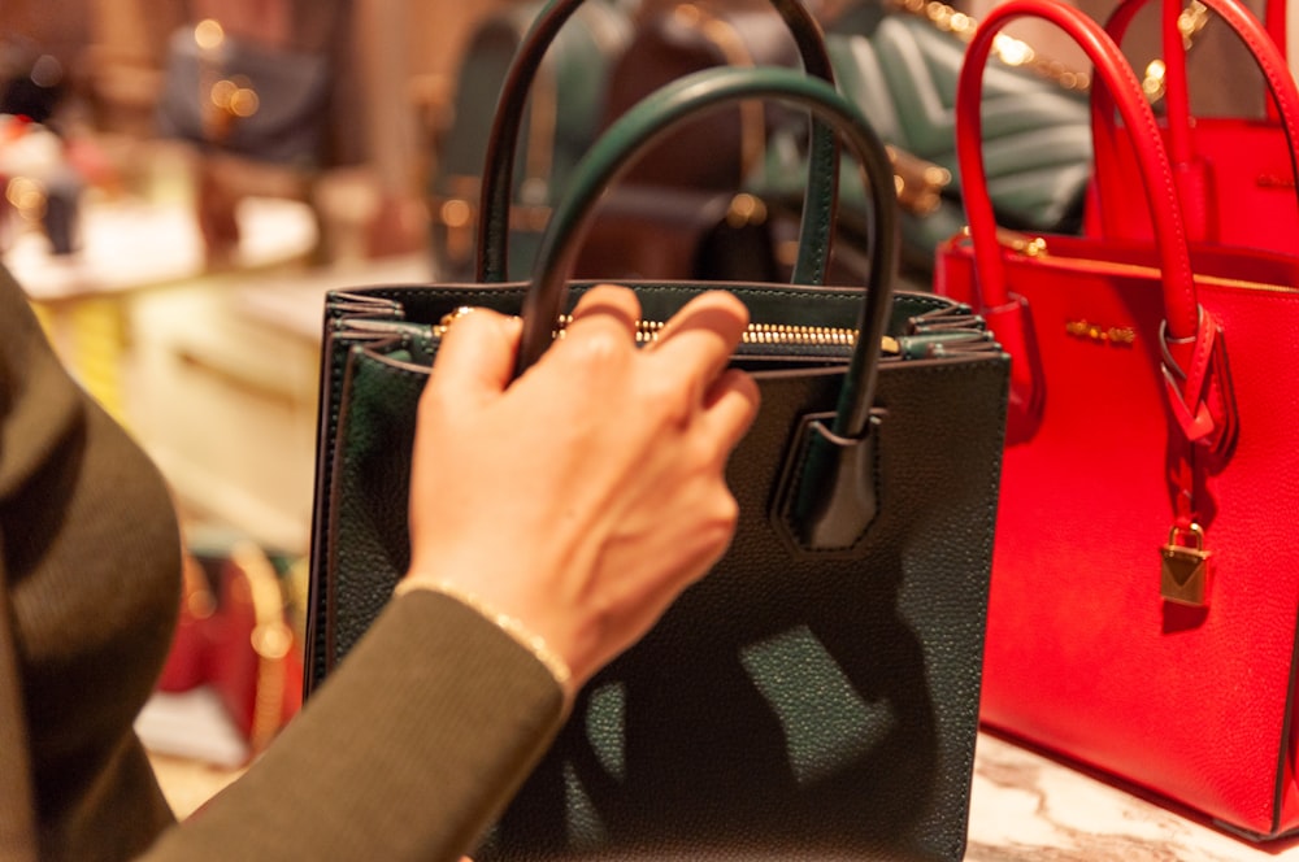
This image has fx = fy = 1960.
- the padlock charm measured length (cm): 3.2
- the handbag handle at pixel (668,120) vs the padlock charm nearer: handbag handle
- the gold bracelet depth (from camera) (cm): 58.2
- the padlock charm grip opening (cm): 2.1
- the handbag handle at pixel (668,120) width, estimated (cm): 11.8
